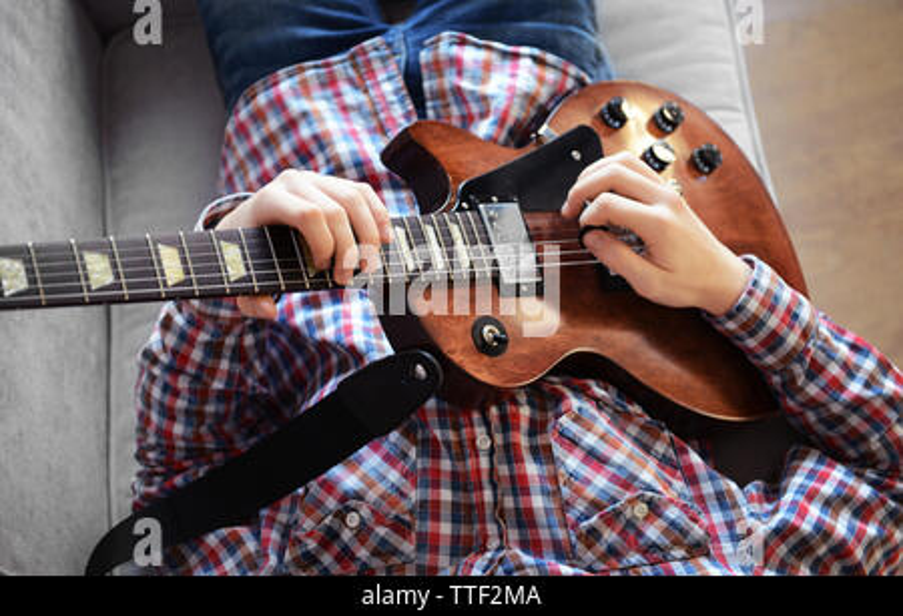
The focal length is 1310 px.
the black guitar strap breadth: 0.05 metres
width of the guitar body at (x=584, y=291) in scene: 0.27 metres
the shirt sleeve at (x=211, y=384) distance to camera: 1.21 metres
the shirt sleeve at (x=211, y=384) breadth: 0.15 metres
